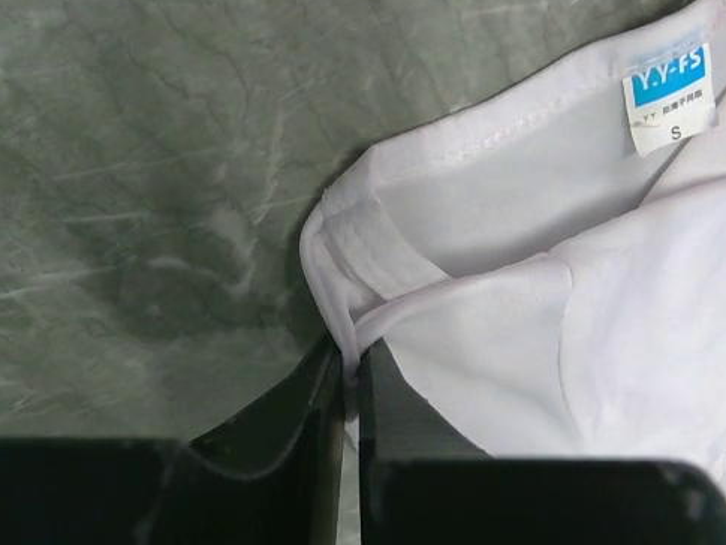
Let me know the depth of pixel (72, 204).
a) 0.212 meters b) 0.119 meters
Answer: b)
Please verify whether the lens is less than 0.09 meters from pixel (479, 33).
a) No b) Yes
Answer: a)
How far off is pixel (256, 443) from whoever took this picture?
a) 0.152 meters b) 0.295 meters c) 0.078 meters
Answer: c)
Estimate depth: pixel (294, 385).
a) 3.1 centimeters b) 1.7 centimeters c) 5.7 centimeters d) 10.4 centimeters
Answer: d)
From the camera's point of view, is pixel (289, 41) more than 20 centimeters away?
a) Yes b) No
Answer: b)
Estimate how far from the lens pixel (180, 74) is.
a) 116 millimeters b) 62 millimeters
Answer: a)
